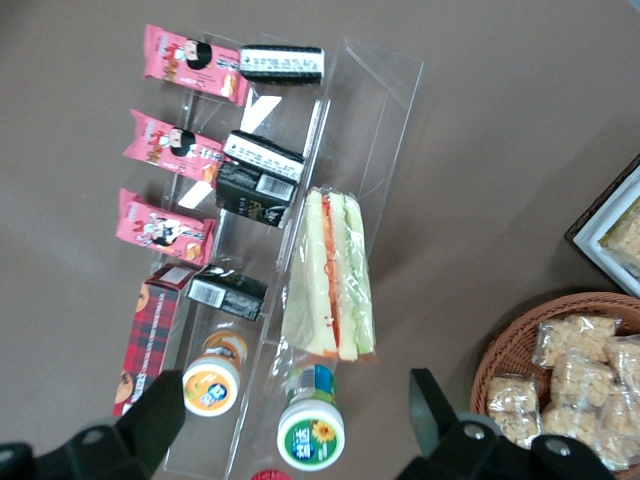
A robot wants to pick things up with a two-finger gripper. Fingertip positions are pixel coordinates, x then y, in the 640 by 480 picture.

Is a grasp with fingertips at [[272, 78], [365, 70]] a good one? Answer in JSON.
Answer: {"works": false, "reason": "finger_hits_object"}

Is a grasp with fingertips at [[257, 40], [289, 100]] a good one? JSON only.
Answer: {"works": true}

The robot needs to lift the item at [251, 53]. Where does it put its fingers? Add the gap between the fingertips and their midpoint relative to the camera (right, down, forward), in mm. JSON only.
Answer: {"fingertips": [[284, 42], [285, 98]], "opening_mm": 50, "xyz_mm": [-37, -161, 363]}

